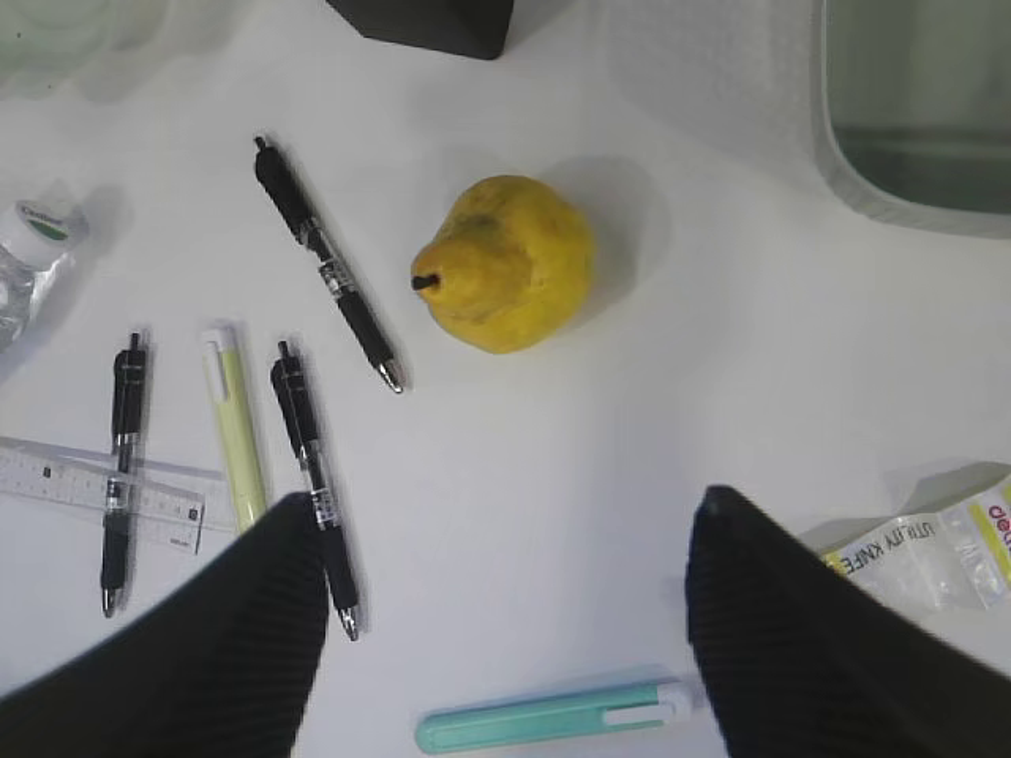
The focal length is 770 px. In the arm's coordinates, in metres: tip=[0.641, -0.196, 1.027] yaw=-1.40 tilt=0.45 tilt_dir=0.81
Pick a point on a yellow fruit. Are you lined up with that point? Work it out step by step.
Yellow fruit: at (503, 275)
Spot straight below the gripper: (636, 371)
Offset right in the image ≈ -0.043 m
Offset up in the image ≈ 0.042 m
Image right, in the arm's axes = (cos(yaw), sin(yaw)) = (cos(-1.40), sin(-1.40)) = (0.170, -0.985)
Image up, in the arm's axes = (-sin(yaw), cos(yaw)) = (0.985, 0.170)
Move = offset right × image right + offset up × image up = -0.043 × (0.170, -0.985) + 0.042 × (0.985, 0.170) = (0.034, 0.049) m
Target = tip + move = (0.641, -0.196) + (0.034, 0.049) = (0.675, -0.147) m
Length of the move = √(0.034² + 0.049²) = 0.060 m
Lined up (within 0.02 m)? 0.060 ≥ 0.02, so no
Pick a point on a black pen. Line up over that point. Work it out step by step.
Black pen: at (275, 174)
Spot straight below the gripper: (636, 371)
Offset right in the image ≈ -0.178 m
Offset up in the image ≈ 0.094 m
Image right, in the arm's axes = (cos(yaw), sin(yaw)) = (cos(-1.40), sin(-1.40)) = (0.170, -0.985)
Image up, in the arm's axes = (-sin(yaw), cos(yaw)) = (0.985, 0.170)
Move = offset right × image right + offset up × image up = -0.178 × (0.170, -0.985) + 0.094 × (0.985, 0.170) = (0.062, 0.191) m
Target = tip + move = (0.641, -0.196) + (0.062, 0.191) = (0.703, -0.005) m
Length of the move = √(0.062² + 0.191²) = 0.201 m
Lined up before moving (within 0.02 m)? 0.201 ≥ 0.02, so no
